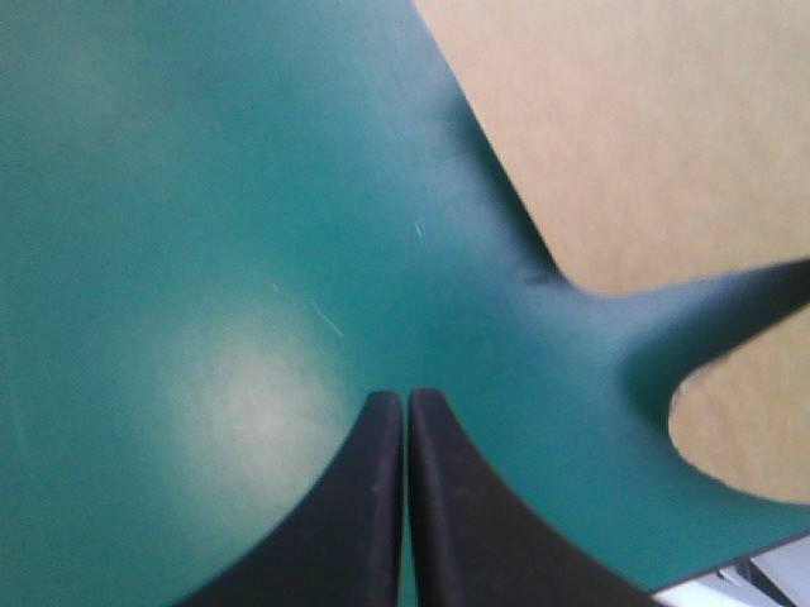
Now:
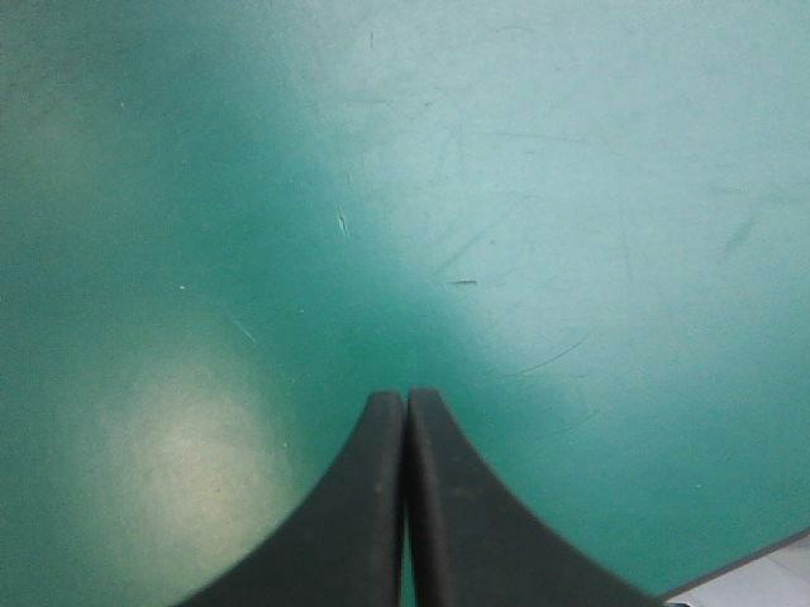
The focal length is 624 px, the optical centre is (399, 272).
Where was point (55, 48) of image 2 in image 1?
[157, 77]
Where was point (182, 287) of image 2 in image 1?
[276, 289]
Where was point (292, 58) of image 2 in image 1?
[370, 80]
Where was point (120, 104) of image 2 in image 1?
[217, 126]
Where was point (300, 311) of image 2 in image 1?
[382, 309]
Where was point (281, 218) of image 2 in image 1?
[363, 225]
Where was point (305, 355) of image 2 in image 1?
[388, 350]
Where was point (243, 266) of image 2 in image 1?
[330, 269]
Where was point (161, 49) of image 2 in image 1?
[252, 76]
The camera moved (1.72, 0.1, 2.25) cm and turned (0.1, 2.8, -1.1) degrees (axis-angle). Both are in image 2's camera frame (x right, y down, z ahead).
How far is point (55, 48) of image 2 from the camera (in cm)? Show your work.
Match in image 1: (157, 77)
Lens distortion: small
Without the rotation = (157, 77) rotated by (-0.1, -2.8, 1.1) degrees = (125, 69)
Parallax in x = 125 − 55 = 70 px
Pixels from centre = 125 − 399 = -274 px
Depth = (focal length × move right − pixels from centre × move ahead) / parallax = (624 × 1.72 − (-274) × 2.25) / 70 = (1073.28 − (-616.5)) / 70 = 1689.78 / 70 = 24.1 cm
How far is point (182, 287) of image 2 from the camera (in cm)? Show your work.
Match in image 1: (276, 289)
Lens distortion: small
Without the rotation = (276, 289) rotated by (-0.1, -2.8, 1.1) degrees = (244, 288)
Parallax in x = 244 − 182 = 62 px
Pixels from centre = 244 − 399 = -155 px
Depth = (focal length × move right − pixels from centre × move ahead) / parallax = (624 × 1.72 − (-155) × 2.25) / 62 = (1073.28 − (-348.75)) / 62 = 1422.03 / 62 = 22.9 cm
